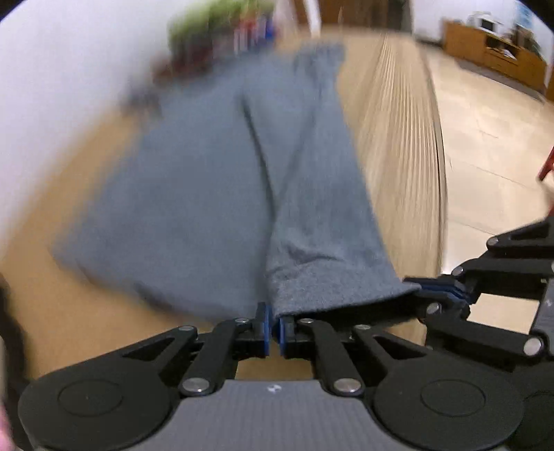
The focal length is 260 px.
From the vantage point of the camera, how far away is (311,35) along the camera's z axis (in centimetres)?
68.5

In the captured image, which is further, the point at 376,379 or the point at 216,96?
the point at 216,96

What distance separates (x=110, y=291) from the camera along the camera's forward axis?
239 millimetres

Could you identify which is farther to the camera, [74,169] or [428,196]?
[74,169]

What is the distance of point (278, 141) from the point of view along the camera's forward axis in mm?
315

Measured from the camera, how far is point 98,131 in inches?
21.93

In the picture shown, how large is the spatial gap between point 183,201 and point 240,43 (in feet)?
1.887

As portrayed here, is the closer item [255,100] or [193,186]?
[193,186]

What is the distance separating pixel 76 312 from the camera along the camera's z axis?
0.234 m

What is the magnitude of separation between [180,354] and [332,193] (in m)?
0.205

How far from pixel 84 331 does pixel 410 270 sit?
34.5 centimetres

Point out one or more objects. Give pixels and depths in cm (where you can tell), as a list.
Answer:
- grey-blue knitted garment (214,180): 30.0 cm
- wooden table (69,312): 23.7 cm
- pale tiled floor (491,145)
- wooden cabinet (491,51)

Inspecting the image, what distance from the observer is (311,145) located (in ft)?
0.976

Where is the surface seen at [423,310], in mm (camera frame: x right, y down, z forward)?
(86, 38, 127)

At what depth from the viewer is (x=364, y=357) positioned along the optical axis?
78 millimetres

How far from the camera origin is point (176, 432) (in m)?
0.041

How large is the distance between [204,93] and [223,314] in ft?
1.584

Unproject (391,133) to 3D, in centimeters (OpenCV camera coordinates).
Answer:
(16.9, -15.9, 31.9)
